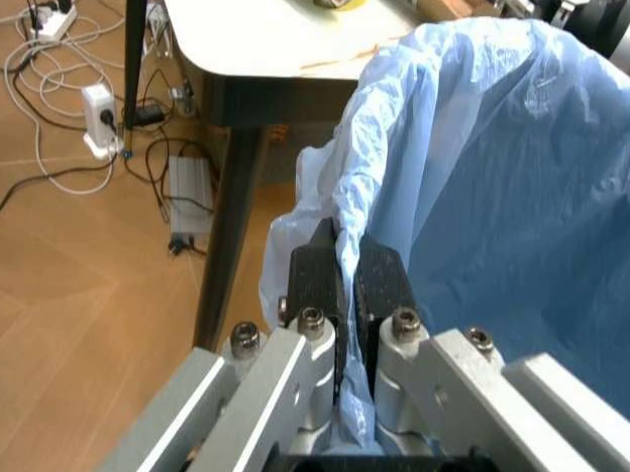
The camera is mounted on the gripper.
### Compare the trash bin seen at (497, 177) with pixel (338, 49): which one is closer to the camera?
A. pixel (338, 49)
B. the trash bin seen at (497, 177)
B. the trash bin seen at (497, 177)

